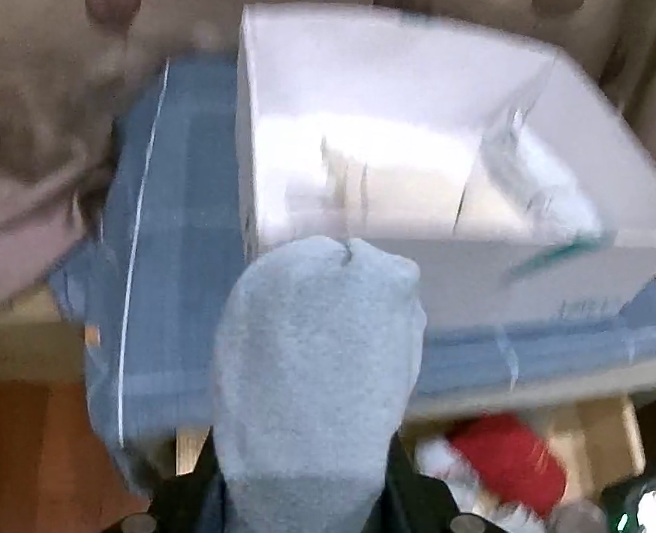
Input: Could you estimate how far the spot at pixel (389, 155) is from the camera? Tell me briefly.
Output: Roughly 41.3 cm from the viewpoint.
Input: I want to know how far the spot at pixel (404, 353) is from the camera. Tell me briefly.
Output: 10.2 cm from the camera.
Input: What is the true 3D distance from the spot at pixel (404, 353) to the spot at pixel (498, 289)? Tell me briefly.
Output: approx 19.1 cm
Input: Depth to the spot at pixel (498, 289), please. Tell me briefly.
Output: The depth is 27.1 cm.
Input: At what distance from the camera does the spot at pixel (33, 245) appear? Tell me briefly.
Output: Its depth is about 53.1 cm.
Input: How far does the camera sit from the spot at pixel (362, 419)? Tell me briefly.
Output: Maybe 9.6 cm.
Input: quick q: the spot at pixel (28, 410) under 30 cm from the cam? (Y/N)
Output: N
